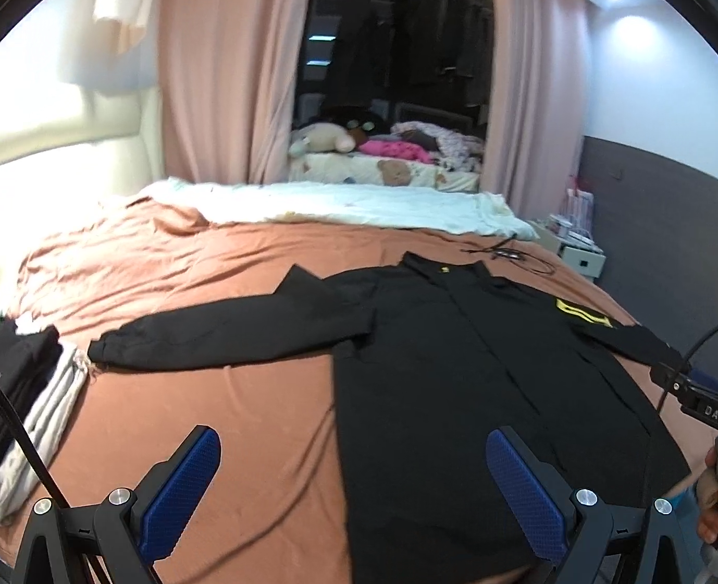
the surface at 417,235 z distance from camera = 104.5 cm.
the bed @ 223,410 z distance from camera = 34.0 cm.
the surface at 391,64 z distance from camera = 167.0 cm.
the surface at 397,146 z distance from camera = 173.1 cm.
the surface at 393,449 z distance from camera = 30.3 cm.
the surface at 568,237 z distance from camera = 152.8 cm.
